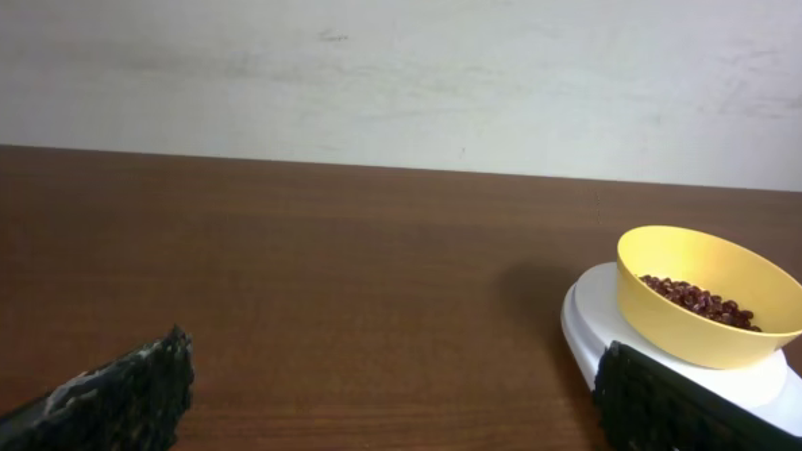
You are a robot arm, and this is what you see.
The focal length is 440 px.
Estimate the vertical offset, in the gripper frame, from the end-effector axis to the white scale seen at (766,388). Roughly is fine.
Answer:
Down: 16 cm
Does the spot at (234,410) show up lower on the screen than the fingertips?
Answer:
Yes
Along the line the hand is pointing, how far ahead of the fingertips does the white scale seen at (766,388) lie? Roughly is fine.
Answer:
~13 cm
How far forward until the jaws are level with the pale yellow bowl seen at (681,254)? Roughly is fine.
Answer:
~24 cm
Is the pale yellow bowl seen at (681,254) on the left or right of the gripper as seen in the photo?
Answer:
Right
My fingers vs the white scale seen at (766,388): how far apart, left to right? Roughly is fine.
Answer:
Right: 24 cm
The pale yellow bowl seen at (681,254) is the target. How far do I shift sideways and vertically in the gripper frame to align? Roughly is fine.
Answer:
Right: 23 cm and down: 12 cm
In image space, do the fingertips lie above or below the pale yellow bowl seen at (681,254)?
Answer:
Below
